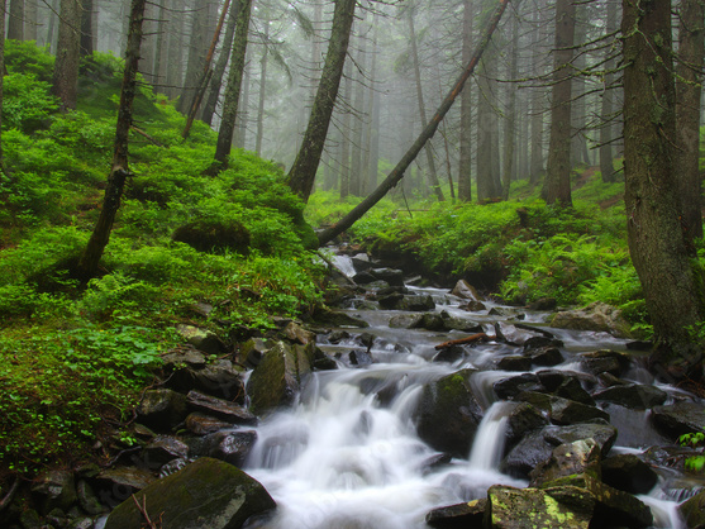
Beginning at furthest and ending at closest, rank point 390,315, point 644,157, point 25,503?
point 390,315
point 644,157
point 25,503

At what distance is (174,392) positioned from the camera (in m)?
6.27

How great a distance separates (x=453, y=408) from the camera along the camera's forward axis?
656 centimetres

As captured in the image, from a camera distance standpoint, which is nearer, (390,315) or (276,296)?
(276,296)

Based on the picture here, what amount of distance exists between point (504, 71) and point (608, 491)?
91.7ft

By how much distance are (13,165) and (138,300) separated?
166 inches

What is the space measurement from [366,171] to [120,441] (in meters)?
30.7

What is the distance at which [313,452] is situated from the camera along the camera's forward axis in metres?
6.36

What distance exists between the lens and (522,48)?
23.3 metres

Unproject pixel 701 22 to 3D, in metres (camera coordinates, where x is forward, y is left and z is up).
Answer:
(10.41, -6.29, 4.32)

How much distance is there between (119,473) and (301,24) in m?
15.6

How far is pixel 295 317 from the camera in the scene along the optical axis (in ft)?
30.7

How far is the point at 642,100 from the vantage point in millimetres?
6862

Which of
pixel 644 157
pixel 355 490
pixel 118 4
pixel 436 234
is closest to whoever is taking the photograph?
pixel 355 490

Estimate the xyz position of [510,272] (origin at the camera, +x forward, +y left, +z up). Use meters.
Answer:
(13.86, -3.85, -0.23)

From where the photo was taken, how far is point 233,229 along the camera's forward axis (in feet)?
34.0

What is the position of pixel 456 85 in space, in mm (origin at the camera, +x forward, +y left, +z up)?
(11832, -2102, 3504)

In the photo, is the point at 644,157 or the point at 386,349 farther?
the point at 386,349

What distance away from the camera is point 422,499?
555 cm

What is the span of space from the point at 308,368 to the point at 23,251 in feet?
12.4

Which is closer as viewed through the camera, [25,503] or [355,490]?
[25,503]

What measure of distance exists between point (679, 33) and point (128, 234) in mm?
10329

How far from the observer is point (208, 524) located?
486 cm
